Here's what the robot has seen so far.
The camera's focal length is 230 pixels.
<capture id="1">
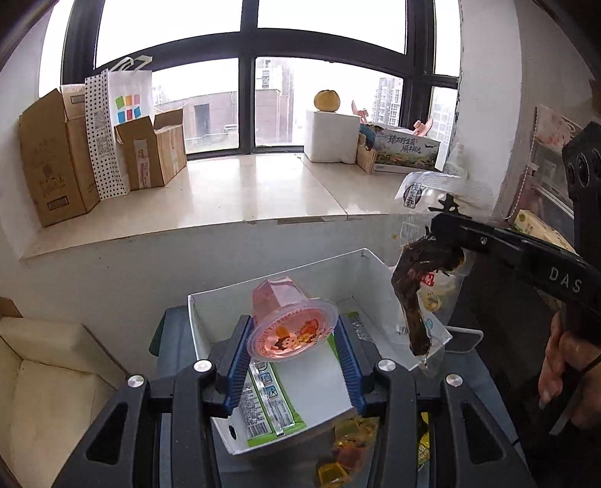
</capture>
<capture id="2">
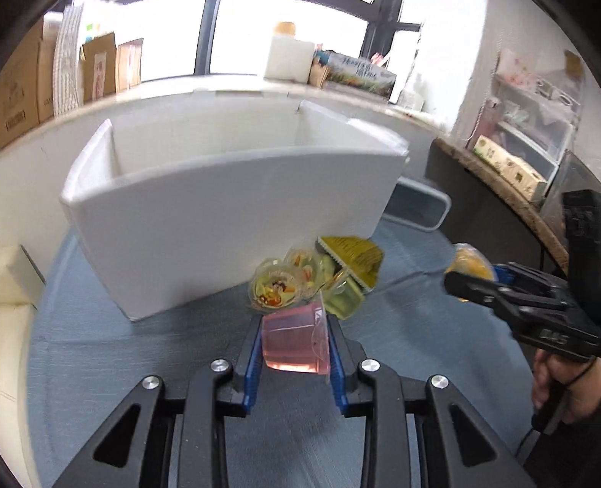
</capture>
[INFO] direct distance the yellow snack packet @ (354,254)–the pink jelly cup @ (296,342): 13 cm.
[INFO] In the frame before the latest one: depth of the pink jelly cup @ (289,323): 10 cm.
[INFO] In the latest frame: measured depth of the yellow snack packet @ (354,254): 21 cm.
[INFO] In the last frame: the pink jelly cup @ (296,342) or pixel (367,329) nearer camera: The pink jelly cup @ (296,342).
